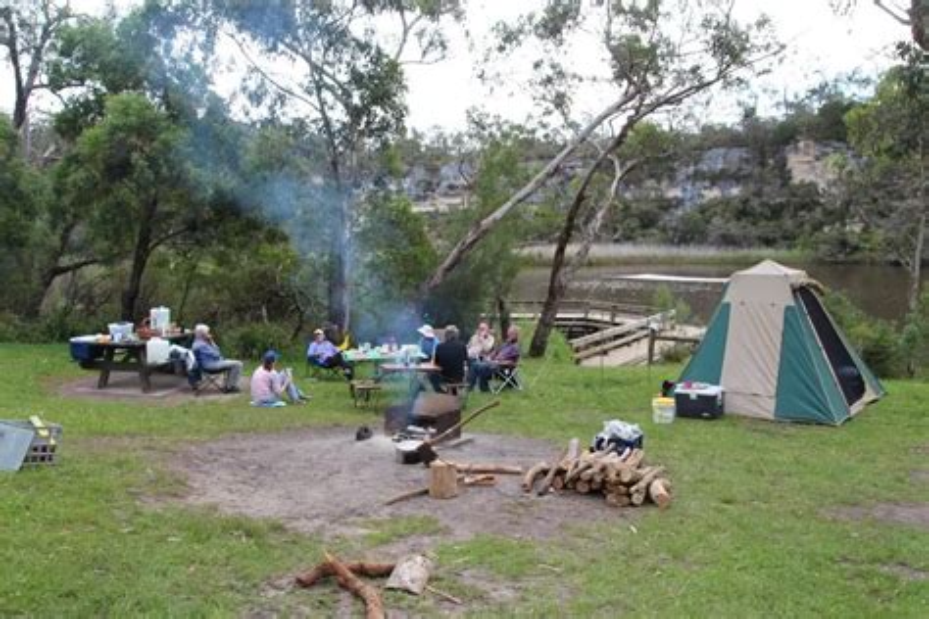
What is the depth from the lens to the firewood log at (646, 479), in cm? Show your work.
Edges: (631, 493), (661, 466)
Real size across the line of sight: about 28.9 cm
Size in pixels = sqrt((661 - 631)^2 + (493 - 466)^2) = 40 px
Focal length: about 930 px
Distance = focal length * real size / size in pixels = 930 * 28.9 / 40 = 671.9 cm
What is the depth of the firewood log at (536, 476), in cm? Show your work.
Edges: (546, 462), (523, 489)
Real size across the line of sight: about 26.2 cm
Size in pixels = sqrt((546 - 523)^2 + (489 - 462)^2) = 35 px
Distance = focal length * real size / size in pixels = 930 * 26.2 / 35 = 696.2 cm
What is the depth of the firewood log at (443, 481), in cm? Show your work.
Edges: (440, 459), (440, 499)
Real size across the line of sight: about 27.8 cm
Size in pixels = 499 - 459 = 40 px
Distance = focal length * real size / size in pixels = 930 * 27.8 / 40 = 646.4 cm
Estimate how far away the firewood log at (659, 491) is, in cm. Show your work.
Edges: (659, 477), (659, 507)
Real size across the line of sight: about 21.2 cm
Size in pixels = 507 - 477 = 30 px
Distance = focal length * real size / size in pixels = 930 * 21.2 / 30 = 657.2 cm
